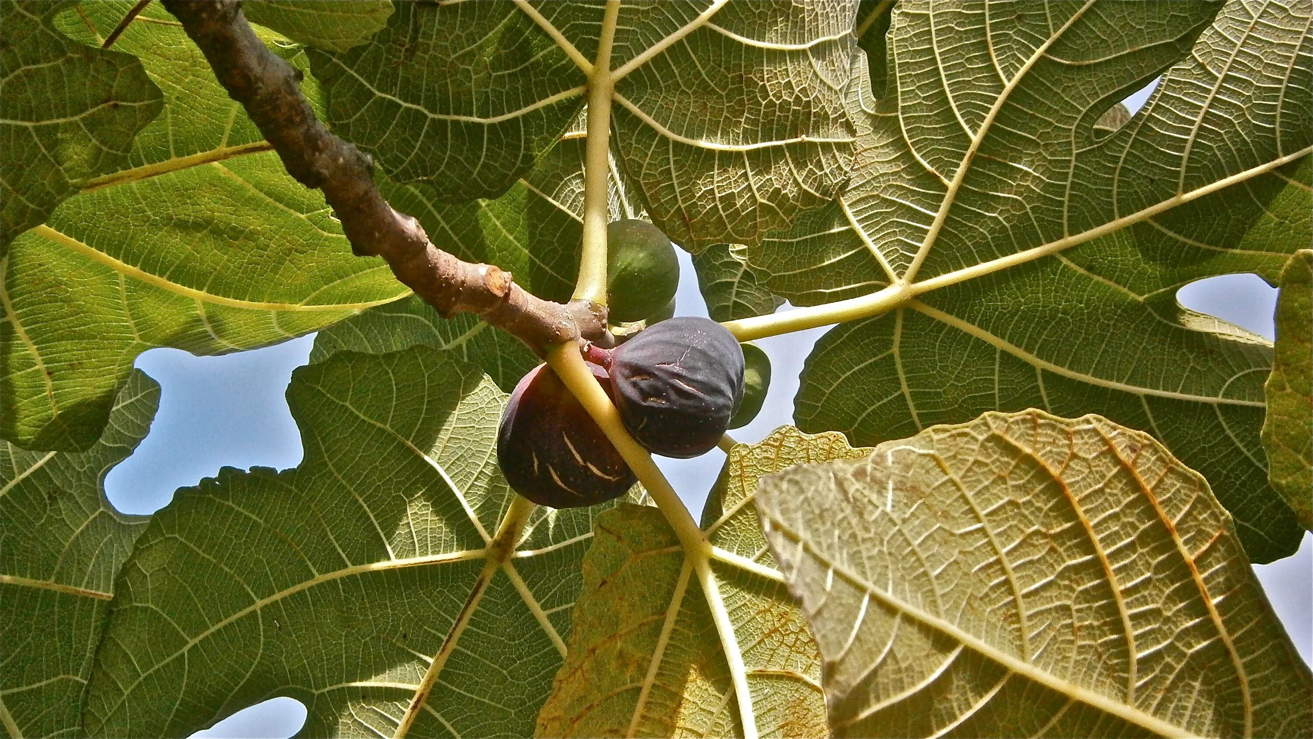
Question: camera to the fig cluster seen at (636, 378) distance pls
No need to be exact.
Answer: 16 inches

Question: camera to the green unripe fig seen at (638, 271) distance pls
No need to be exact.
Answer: 17 inches

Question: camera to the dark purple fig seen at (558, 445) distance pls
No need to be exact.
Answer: 16 inches

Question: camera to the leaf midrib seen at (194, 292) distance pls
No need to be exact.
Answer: 20 inches

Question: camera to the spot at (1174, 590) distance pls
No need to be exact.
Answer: 15 inches

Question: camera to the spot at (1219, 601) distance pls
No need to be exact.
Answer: 15 inches

